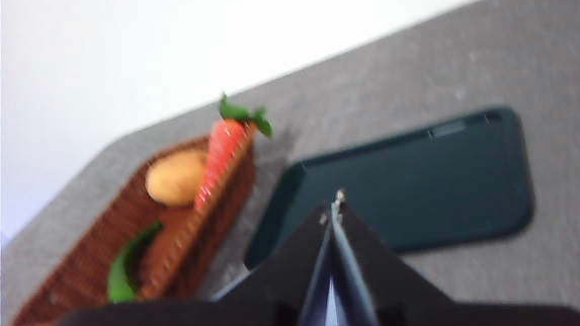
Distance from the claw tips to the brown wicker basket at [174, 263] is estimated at 0.307 metres.
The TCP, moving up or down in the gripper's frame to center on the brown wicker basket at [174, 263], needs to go 0.181 metres down.
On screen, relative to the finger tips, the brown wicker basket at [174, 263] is lower.
